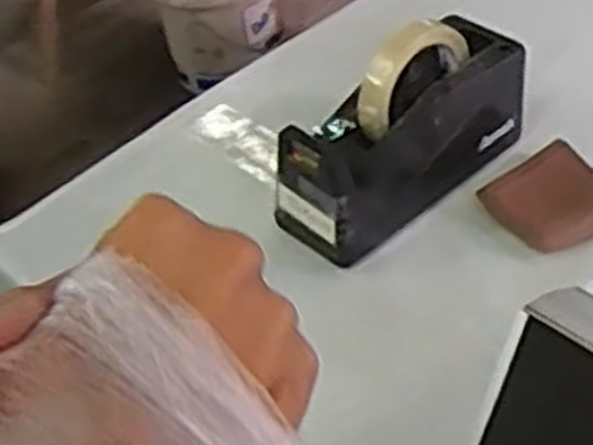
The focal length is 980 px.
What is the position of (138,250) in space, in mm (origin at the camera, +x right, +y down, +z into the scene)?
(-40, 7, 252)

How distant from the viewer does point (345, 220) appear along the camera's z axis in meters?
0.679

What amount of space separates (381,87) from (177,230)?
0.459m

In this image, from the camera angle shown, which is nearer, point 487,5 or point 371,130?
point 371,130

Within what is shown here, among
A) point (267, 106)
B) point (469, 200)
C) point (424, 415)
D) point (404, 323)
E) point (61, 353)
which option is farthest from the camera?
point (267, 106)

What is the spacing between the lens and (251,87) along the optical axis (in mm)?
894

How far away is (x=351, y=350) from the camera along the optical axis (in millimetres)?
652

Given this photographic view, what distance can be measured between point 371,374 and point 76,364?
0.421 meters

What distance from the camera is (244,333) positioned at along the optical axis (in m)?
0.258

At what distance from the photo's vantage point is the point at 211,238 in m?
0.260

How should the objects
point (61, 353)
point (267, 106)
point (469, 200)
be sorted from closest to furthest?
1. point (61, 353)
2. point (469, 200)
3. point (267, 106)

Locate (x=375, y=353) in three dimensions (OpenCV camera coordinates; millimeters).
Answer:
(52, 85, 644)

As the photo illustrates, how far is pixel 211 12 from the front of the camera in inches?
92.57

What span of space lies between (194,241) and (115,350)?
0.039 meters

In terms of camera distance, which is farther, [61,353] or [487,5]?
[487,5]

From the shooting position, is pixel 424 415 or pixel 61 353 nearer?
pixel 61 353

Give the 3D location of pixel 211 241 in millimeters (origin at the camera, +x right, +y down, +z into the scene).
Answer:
(-22, 5, 260)

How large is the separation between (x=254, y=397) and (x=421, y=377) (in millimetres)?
384

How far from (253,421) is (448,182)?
0.538 meters

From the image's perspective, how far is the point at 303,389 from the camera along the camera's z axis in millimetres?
274

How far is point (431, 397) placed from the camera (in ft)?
1.963

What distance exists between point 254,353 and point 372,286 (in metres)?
0.433

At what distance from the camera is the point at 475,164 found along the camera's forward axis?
2.510 ft
